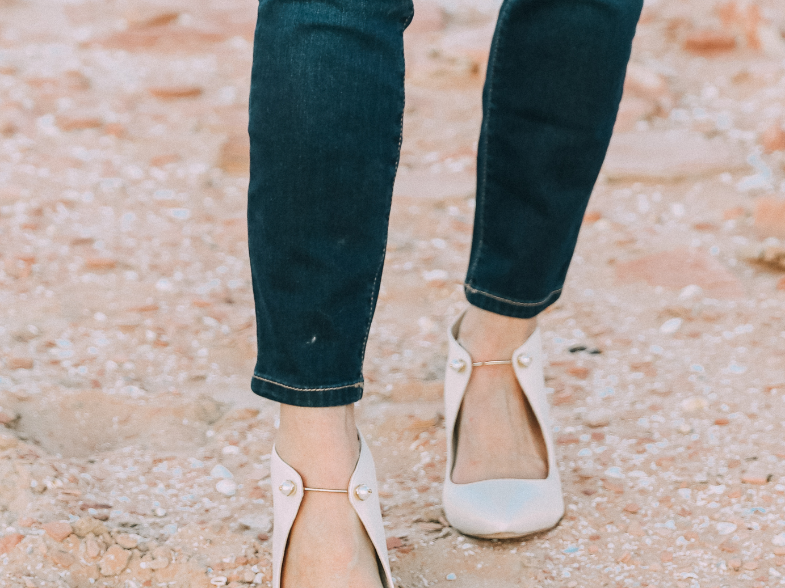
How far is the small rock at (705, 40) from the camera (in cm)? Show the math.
Endpoints: (681, 41), (737, 41)
Physical span ~ 9.3 cm
Apparent span = 737 - 681 = 56 px
Focal length ~ 3210 px
Distance from the camera = focal length * physical span / apparent span = 3210 * 9.3 / 56 = 533.1 cm
